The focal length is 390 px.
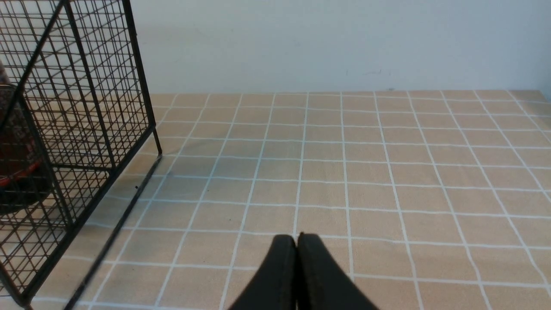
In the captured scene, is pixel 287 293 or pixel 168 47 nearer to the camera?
pixel 287 293

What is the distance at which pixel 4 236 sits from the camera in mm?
360

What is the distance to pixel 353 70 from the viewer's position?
0.579m

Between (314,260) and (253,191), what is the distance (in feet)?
1.039

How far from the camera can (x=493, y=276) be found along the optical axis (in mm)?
315

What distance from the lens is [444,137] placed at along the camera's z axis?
48.5cm

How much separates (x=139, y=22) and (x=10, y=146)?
30.5cm

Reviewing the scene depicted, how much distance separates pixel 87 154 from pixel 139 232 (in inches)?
6.07

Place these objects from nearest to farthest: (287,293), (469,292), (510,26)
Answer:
1. (287,293)
2. (469,292)
3. (510,26)

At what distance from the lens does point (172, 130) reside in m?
0.517

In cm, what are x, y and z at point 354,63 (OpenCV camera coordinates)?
(10.4, -14.4, 57.2)

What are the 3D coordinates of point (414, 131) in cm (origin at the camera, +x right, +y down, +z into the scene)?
(16.6, -3.8, 49.7)

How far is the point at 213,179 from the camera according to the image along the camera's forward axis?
429 millimetres

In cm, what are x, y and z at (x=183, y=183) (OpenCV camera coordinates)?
(-10.9, 2.3, 42.6)

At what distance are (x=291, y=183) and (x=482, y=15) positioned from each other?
1.163 feet

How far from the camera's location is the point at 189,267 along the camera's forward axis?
0.331 meters

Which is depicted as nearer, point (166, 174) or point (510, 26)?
point (166, 174)

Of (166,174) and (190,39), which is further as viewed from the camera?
(190,39)

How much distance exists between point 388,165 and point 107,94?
1.416 feet

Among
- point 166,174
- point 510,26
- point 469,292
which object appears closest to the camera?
point 469,292

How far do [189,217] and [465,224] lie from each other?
0.857 ft

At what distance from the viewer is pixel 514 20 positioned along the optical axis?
0.525 m

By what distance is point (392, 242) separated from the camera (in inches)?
13.66
